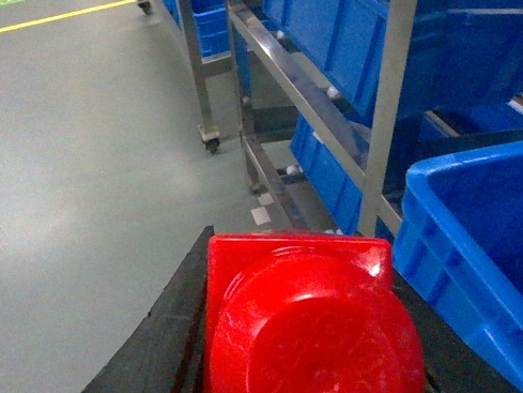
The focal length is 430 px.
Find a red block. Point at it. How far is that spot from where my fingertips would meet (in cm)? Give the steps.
Where the fingertips would meet: at (279, 242), depth ≈ 10.1 cm
Red block: at (311, 328), depth ≈ 6.3 cm
Ahead = object depth - fingertip depth = 6.3 - 10.1 = -3.8 cm
Right of the fingertips ≈ 0.1 cm
Down from the fingertips ≈ 0.4 cm
Straight-line distance = √(ahead² + right² + down²) = √((-3.8)² + 0.1² + 0.4²) = 3.8 cm
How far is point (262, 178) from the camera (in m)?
1.20
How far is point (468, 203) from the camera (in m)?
0.36
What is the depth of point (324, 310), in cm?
6.2
